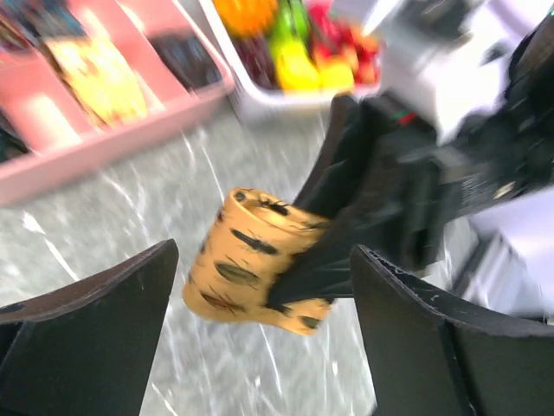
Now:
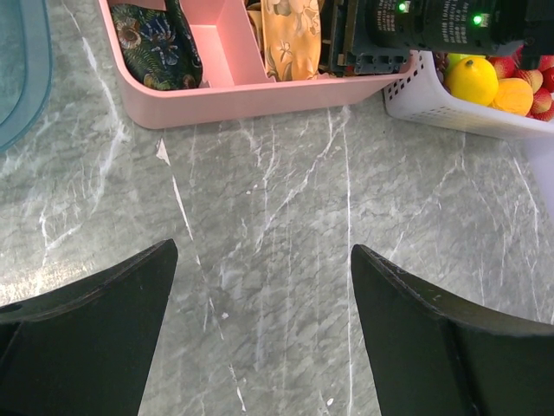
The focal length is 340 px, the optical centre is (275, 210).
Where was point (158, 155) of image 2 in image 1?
[27, 227]
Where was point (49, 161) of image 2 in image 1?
out of view
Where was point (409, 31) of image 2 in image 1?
moved
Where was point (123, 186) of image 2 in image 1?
[0, 266]
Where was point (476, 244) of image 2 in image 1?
hidden
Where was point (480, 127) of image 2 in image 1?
[326, 107]
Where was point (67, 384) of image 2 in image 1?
on the gripper
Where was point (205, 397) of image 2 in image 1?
out of view
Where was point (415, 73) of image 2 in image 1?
[240, 84]
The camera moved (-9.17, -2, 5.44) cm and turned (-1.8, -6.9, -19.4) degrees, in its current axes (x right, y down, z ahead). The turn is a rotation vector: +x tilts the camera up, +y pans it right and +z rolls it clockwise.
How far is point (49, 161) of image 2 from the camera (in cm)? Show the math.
In image 1: out of view, so can't triangulate
Depth by eye ≈ 27.6 cm
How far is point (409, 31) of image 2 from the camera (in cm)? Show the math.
In image 1: it moved, so can't triangulate
Depth by eye ≈ 24.5 cm
